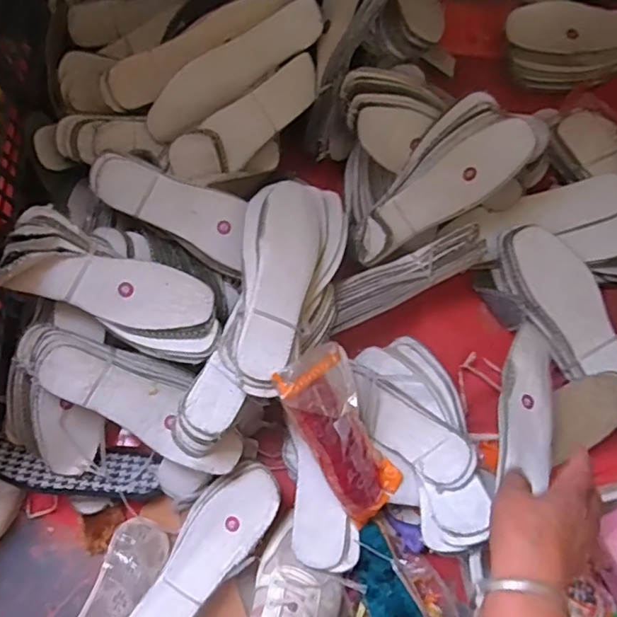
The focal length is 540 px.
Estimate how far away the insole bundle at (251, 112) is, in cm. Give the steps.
Endpoints: (169, 172), (315, 73)
Physical size ≈ 20.4 cm
Size in the image = √((315 − 169)² + (172 − 73)²) = 176 px
Depth = focal length × physical size / size in the image = 540 × 20.4 / 176 = 62.6 cm
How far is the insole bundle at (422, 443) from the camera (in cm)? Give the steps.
Endpoints: (391, 342), (460, 552)
Physical size ≈ 23.6 cm
Size in the image = √((460 − 391)² + (552 − 342)²) = 221 px
Depth = focal length × physical size / size in the image = 540 × 23.6 / 221 = 57.7 cm
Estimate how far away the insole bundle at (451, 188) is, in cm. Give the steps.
Endpoints: (360, 263), (526, 116)
Physical size ≈ 25.6 cm
Size in the image = √((526 − 360)² + (263 − 116)²) = 222 px
Depth = focal length × physical size / size in the image = 540 × 25.6 / 222 = 62.3 cm
